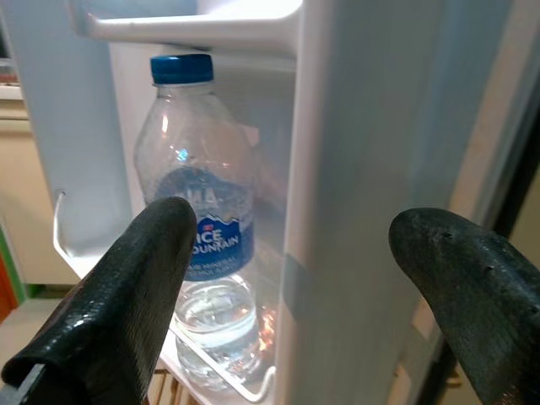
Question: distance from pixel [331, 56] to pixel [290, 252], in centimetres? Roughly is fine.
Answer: 6 cm

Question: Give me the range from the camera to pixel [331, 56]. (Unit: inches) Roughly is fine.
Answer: 4 in

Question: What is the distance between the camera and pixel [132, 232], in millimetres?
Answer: 76 mm

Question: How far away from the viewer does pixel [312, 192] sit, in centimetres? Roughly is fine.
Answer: 10 cm

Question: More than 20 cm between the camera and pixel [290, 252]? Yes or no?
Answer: No

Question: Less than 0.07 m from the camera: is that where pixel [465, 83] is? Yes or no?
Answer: No

